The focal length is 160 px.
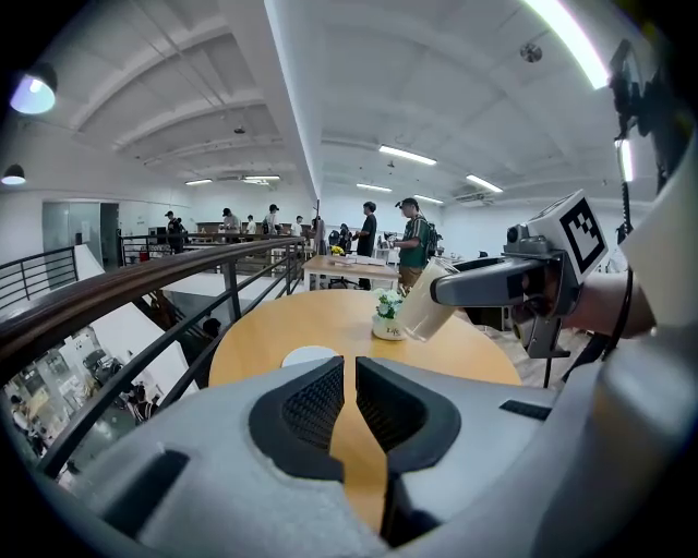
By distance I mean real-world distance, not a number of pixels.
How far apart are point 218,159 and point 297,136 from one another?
4756 millimetres

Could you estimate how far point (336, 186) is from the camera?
553.9cm

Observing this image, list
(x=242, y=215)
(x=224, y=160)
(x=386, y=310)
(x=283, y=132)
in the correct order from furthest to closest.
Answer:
(x=242, y=215), (x=224, y=160), (x=283, y=132), (x=386, y=310)

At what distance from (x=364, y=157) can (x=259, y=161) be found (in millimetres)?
3363

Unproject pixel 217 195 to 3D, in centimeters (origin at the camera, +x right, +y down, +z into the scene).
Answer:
(-495.3, -306.7, 481.8)

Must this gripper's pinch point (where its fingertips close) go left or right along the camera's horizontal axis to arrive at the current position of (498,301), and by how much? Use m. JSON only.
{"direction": "right", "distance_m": 0.108}

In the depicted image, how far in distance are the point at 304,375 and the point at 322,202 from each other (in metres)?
6.204

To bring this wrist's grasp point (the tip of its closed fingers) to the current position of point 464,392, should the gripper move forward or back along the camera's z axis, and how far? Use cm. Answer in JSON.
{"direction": "back", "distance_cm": 6.2}

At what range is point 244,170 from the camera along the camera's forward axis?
4.713m

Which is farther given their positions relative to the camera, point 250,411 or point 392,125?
point 392,125

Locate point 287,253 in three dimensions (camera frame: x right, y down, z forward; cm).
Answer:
(-77.4, -29.6, 195.8)

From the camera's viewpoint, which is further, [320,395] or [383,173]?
[383,173]

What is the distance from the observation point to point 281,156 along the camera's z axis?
4055mm

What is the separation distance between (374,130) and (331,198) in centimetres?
296.7

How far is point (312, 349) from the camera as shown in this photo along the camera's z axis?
1.413 feet

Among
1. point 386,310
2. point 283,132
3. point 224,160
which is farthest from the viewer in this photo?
point 224,160

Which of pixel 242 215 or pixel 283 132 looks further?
pixel 242 215

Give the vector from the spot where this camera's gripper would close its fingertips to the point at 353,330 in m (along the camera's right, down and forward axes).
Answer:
(0.007, 0.138, 0.459)

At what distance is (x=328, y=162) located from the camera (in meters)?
4.569

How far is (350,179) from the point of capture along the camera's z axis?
18.059 ft

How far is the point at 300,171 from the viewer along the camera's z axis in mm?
2486

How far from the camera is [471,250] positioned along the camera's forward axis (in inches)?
202.11

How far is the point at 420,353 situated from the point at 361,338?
19.4 centimetres

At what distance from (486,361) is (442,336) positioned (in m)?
0.187

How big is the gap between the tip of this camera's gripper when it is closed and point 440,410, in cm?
7.1

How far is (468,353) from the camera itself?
0.458m

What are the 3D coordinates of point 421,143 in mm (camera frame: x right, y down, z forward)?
(1699, -3182, 3081)
